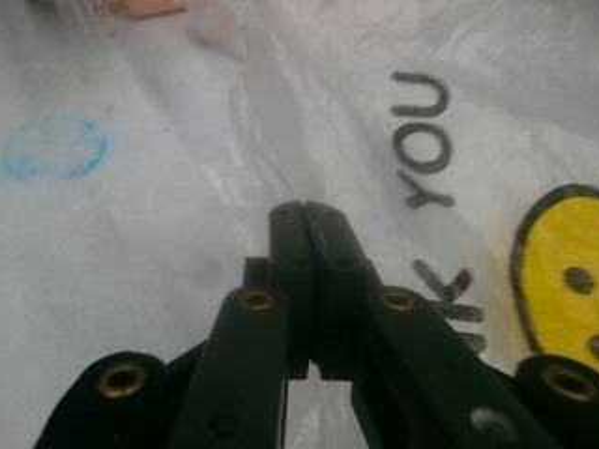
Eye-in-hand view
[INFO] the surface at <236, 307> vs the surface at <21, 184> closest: the surface at <236, 307>
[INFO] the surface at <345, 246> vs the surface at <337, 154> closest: the surface at <345, 246>
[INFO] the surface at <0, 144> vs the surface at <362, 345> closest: the surface at <362, 345>
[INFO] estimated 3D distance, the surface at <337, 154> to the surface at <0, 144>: 17.0 cm
